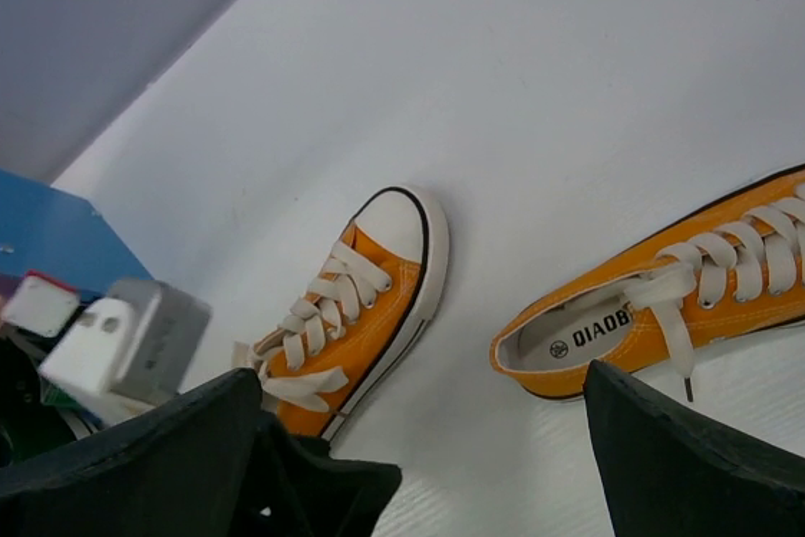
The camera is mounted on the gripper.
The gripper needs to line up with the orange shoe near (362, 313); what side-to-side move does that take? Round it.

0.05 meters to the left

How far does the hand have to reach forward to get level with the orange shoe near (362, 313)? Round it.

0.16 meters

